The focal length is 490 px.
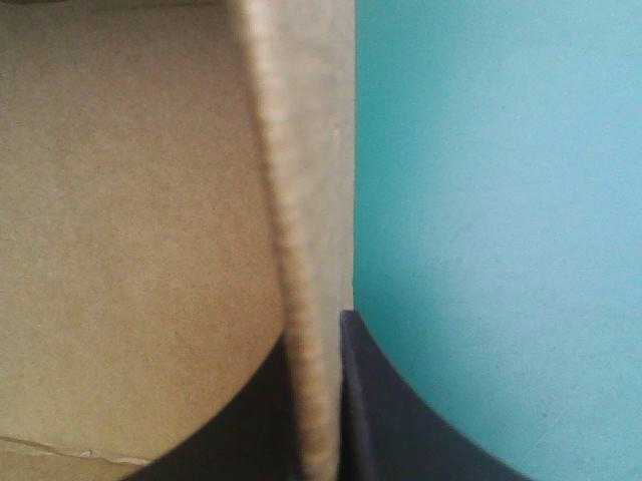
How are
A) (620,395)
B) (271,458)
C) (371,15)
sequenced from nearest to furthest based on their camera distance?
(271,458) < (620,395) < (371,15)

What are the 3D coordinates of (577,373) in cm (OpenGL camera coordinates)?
(15.1, -9.2, -29.3)

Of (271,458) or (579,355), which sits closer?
(271,458)

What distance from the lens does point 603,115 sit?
0.34 m

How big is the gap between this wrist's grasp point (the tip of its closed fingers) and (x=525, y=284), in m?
0.23

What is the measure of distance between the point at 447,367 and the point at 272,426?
265mm

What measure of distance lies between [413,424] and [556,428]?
0.26 m

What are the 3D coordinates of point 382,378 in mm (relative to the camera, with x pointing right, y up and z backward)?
(11, -28, -88)

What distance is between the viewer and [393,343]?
327 millimetres

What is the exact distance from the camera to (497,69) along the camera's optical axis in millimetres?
365

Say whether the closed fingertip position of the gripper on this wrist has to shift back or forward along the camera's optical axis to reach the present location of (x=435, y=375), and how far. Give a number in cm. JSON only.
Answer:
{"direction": "forward", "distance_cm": 19.2}

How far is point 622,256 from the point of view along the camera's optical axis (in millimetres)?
306

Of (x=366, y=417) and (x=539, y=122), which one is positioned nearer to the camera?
(x=366, y=417)

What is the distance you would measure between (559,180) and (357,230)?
0.451 ft

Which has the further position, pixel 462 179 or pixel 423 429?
pixel 462 179

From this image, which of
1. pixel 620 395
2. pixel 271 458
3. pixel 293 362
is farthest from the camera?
pixel 620 395

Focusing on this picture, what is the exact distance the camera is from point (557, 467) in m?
0.28

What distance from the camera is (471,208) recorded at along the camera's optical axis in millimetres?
339

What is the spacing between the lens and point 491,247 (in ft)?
1.08

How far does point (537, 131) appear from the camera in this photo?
1.126 ft

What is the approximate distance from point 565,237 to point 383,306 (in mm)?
124

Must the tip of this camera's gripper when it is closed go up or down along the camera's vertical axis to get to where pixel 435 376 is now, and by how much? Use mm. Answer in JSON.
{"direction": "down", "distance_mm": 68}

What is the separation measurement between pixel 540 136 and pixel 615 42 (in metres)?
0.09

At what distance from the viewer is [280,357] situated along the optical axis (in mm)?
94

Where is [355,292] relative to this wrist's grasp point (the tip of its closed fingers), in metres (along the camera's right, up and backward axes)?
(0.023, -0.020, -0.220)

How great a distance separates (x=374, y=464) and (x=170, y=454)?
1.02 inches

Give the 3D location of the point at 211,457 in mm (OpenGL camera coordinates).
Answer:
(-14, -30, -63)
